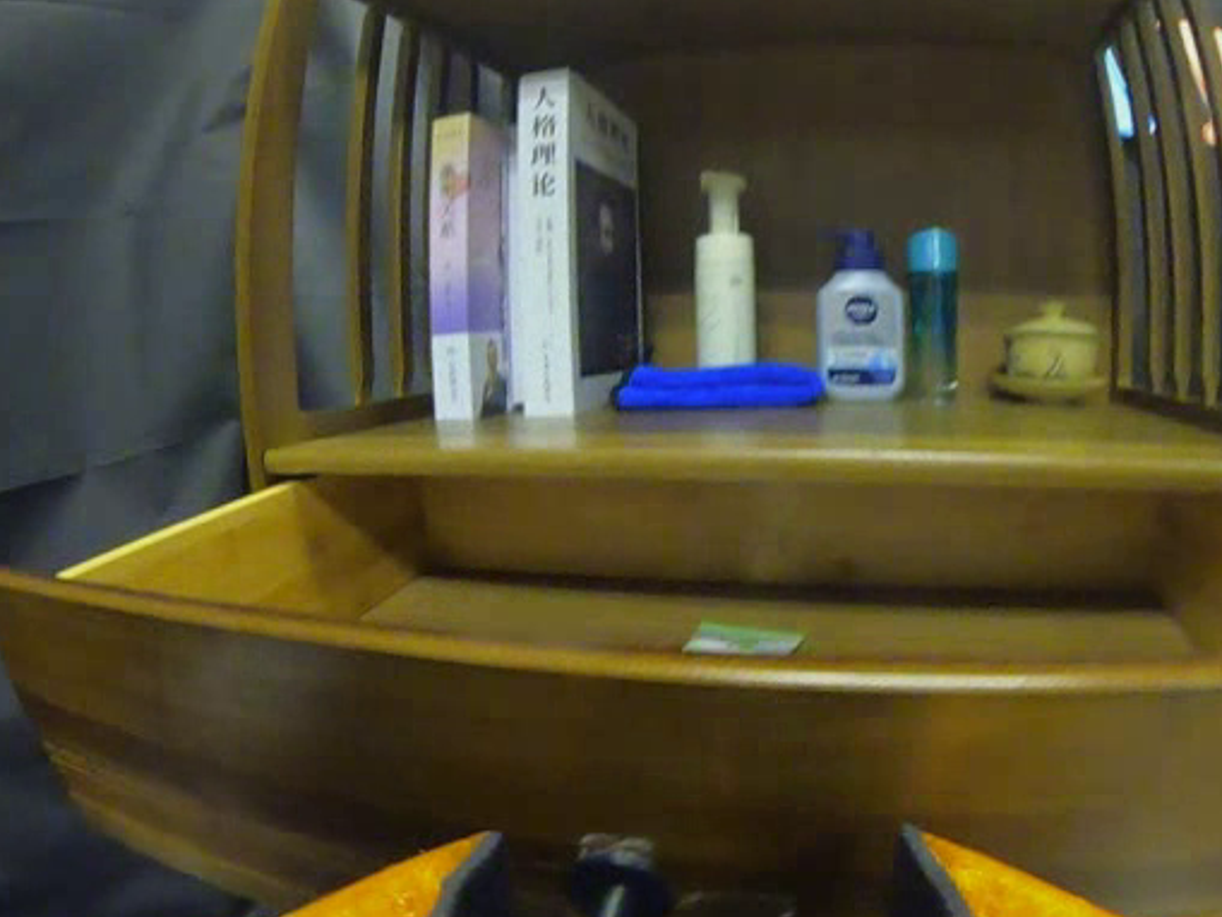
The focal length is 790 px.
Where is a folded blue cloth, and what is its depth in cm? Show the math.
Position in the image: (719, 387)
Endpoints: (617, 390), (826, 385)
Size in pixels = sqrt((826 - 617)^2 + (390 - 385)^2) = 209 px
Actual size: about 13.8 cm
Distance = focal length * actual size / size in pixels = 790 * 13.8 / 209 = 52.2 cm
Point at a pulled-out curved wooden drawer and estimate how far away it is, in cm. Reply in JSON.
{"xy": [798, 759], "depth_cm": 14.4}
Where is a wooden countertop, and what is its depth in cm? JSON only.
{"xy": [822, 447], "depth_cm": 33.8}
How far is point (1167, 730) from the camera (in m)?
0.13
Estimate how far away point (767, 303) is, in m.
0.65
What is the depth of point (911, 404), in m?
0.51
